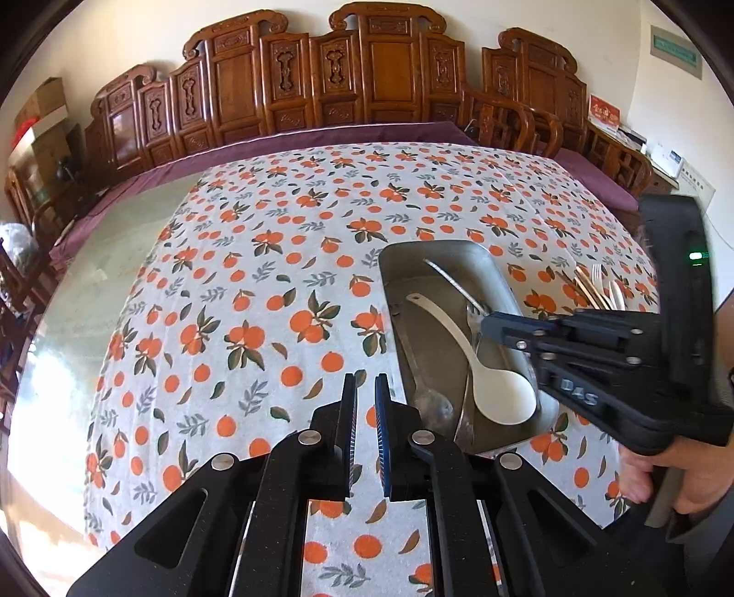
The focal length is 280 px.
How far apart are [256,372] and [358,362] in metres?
0.100

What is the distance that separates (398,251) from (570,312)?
234 millimetres

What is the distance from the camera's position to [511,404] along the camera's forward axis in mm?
205

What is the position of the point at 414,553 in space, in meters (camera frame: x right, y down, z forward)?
(0.037, 0.186, 0.157)

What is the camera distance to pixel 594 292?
307mm

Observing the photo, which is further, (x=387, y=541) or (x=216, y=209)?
(x=216, y=209)

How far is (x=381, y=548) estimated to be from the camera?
0.527ft

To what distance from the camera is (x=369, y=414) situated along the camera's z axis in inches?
9.09

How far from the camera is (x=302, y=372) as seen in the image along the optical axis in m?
0.255

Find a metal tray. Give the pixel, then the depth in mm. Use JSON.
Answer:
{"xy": [459, 250], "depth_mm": 292}

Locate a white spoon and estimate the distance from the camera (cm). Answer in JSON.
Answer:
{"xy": [500, 400], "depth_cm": 21.1}

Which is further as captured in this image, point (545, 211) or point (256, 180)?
point (256, 180)

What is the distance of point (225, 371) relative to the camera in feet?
0.834

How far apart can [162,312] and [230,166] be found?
0.451 meters

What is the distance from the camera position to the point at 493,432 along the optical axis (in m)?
0.214

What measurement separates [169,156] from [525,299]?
1.586 meters

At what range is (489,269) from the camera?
10.85 inches

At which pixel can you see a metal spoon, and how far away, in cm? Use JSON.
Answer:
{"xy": [431, 404], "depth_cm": 22.3}

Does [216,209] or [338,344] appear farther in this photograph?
[216,209]

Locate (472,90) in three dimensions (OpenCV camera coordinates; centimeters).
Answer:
(45.9, -96.0, 87.5)
